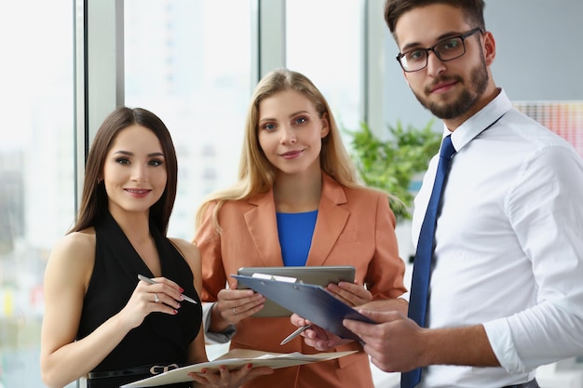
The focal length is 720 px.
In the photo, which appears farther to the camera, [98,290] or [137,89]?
[137,89]

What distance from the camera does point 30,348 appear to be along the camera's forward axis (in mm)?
2504

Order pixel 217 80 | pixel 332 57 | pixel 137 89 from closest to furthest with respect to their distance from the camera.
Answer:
pixel 137 89, pixel 217 80, pixel 332 57

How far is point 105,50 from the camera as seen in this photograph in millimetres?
2725

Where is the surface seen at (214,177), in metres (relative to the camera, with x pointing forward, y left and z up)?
(3.80, 0.41, 0.09)

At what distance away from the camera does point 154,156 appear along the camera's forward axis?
2.17 m

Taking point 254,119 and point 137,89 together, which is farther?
point 137,89

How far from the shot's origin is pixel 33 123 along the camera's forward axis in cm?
255

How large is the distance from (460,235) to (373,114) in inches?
183

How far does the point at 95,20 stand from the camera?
272 cm

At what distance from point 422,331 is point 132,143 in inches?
40.7

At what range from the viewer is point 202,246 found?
2.49 meters

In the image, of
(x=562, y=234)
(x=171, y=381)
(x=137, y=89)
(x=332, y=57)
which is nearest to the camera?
(x=562, y=234)

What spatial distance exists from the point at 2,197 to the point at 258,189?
0.87m

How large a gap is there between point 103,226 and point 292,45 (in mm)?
3058

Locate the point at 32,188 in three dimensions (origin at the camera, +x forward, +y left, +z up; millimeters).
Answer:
(2545, 922, 20)

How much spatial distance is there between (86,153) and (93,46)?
0.41 metres

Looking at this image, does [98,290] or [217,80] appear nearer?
[98,290]

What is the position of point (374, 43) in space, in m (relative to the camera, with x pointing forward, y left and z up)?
(6.28, -0.73, 1.32)

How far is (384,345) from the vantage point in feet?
5.28

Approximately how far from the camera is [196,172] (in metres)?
3.62

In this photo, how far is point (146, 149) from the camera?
2.15m

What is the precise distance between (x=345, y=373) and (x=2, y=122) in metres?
1.44
